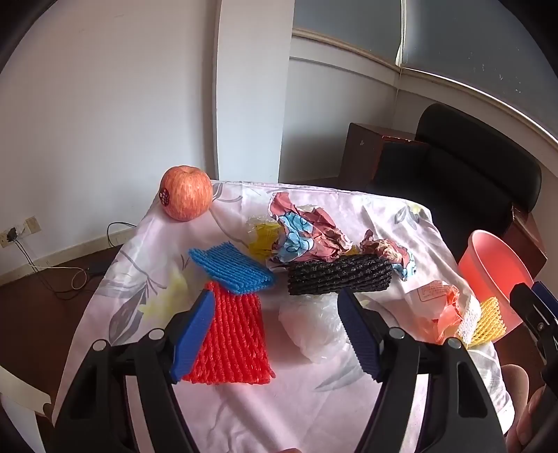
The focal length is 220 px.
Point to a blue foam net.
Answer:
(232, 268)

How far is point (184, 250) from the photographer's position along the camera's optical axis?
25.4 centimetres

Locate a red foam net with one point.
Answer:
[234, 335]

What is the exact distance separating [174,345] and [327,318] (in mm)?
110

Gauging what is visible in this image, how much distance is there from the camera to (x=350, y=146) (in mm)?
815

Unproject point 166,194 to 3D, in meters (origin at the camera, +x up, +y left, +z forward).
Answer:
(0.057, 0.150, 0.261)

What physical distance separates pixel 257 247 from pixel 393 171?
83.8 cm

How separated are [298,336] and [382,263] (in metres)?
0.098

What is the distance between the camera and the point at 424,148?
838mm

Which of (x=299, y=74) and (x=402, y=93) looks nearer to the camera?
(x=299, y=74)

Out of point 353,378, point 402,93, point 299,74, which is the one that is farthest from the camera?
point 402,93

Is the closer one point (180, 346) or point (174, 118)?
point (180, 346)

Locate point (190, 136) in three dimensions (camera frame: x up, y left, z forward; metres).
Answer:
(0.407, 0.352, 0.759)

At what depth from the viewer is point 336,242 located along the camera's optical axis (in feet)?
0.679

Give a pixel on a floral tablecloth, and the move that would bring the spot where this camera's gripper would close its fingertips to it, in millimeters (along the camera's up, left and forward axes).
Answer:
(314,411), offset (-107, -30, -1)

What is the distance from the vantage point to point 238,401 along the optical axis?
132 millimetres

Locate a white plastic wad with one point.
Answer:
[314,331]

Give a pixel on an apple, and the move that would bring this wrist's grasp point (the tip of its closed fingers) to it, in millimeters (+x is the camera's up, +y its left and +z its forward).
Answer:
(187,197), offset (87, 119, 134)

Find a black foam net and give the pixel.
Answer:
(340, 275)

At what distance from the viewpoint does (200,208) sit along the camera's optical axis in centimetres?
29.0

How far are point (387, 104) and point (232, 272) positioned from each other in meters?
1.604

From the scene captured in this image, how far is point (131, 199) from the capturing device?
79.4cm

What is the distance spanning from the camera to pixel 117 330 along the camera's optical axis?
6.12 inches
